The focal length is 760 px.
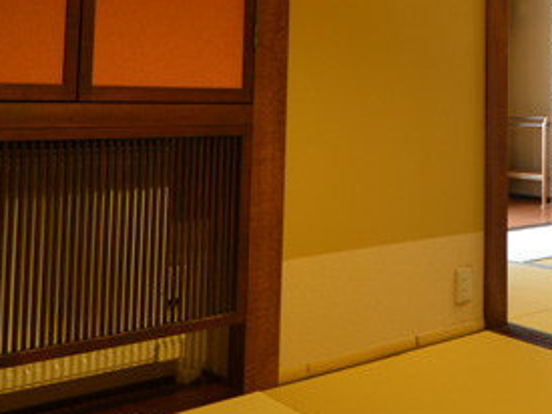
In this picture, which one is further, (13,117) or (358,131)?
(358,131)

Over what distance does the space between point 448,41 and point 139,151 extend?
1.17 m

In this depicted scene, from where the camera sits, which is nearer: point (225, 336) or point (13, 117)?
point (13, 117)

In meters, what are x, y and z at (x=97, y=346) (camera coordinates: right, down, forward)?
(-0.42, 0.37, 2.43)

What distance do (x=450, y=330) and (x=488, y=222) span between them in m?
0.45

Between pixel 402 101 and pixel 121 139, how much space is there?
0.95 m

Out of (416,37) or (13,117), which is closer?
(13,117)

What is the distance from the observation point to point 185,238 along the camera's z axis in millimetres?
2538

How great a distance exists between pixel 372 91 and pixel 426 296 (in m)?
0.80

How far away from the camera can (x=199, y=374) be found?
277 centimetres

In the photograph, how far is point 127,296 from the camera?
247 centimetres

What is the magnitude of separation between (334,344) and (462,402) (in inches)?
22.3

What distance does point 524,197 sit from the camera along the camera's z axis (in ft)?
27.9

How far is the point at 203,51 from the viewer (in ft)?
7.99

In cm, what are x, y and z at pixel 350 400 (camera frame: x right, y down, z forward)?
(26, 58, 244)

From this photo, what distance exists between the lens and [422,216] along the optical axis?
113 inches

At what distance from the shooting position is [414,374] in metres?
2.60

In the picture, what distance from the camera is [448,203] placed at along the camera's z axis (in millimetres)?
2908

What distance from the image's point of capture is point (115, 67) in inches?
91.8

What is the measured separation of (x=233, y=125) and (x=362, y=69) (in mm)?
505

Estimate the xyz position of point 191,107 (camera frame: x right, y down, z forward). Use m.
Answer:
(-0.20, -0.30, 2.45)
